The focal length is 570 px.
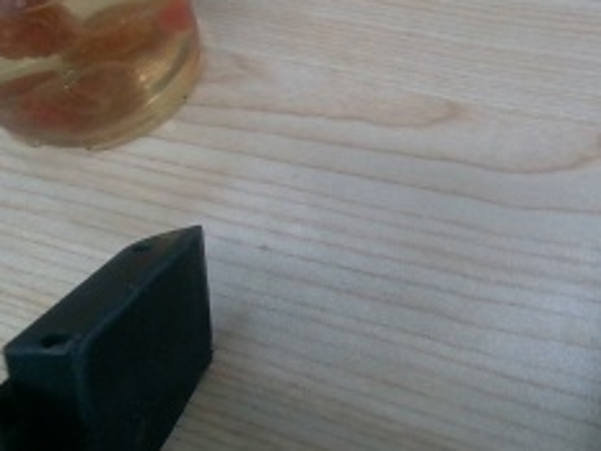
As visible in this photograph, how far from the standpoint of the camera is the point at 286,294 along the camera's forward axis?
0.11 meters

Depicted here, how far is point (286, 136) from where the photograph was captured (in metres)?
0.12

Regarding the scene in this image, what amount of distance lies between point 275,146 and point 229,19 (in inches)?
1.60

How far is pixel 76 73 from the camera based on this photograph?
111mm

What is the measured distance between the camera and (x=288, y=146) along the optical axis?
12.3 centimetres

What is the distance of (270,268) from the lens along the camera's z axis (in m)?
0.11

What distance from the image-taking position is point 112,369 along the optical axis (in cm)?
6.7

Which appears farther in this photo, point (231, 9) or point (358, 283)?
point (231, 9)

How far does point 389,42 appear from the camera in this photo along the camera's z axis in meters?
0.13

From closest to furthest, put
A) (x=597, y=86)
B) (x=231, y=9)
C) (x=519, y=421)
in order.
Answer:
(x=519, y=421) < (x=597, y=86) < (x=231, y=9)

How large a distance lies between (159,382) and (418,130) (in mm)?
74

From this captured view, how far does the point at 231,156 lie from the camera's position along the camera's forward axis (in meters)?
0.12

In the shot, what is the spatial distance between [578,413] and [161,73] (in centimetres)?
10.3

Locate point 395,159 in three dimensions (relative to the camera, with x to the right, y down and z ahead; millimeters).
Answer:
(20, -14, 118)

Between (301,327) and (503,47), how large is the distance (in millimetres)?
81

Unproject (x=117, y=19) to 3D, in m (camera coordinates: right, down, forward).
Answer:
(-0.032, -0.037, 0.107)

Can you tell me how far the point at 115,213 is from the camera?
120 mm

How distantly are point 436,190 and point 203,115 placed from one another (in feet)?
0.18

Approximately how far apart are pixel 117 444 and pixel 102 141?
76 millimetres

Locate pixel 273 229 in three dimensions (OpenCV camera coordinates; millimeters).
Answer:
(-5, 1, 114)

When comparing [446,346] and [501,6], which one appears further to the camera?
[501,6]

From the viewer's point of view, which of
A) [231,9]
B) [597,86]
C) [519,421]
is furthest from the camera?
[231,9]

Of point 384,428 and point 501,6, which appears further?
point 501,6
